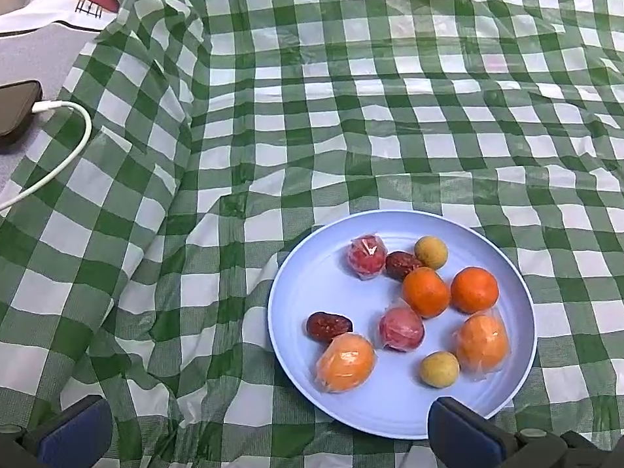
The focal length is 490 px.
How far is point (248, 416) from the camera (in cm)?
31.3
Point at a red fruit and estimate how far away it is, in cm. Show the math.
Position in the image: (402, 331)
Edges: (401, 306), (401, 351)
Apparent size = 351 - 306 = 45 px
True size ≈ 3.2 cm
Distance = focal length · true size / apparent size = 490 · 3.2 / 45 = 34.8 cm
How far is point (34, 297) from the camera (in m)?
0.27
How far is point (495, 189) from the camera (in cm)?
42.9
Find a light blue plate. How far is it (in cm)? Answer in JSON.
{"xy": [314, 278], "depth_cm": 38.3}
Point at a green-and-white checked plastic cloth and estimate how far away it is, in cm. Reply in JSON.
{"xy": [554, 48], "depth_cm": 53.5}
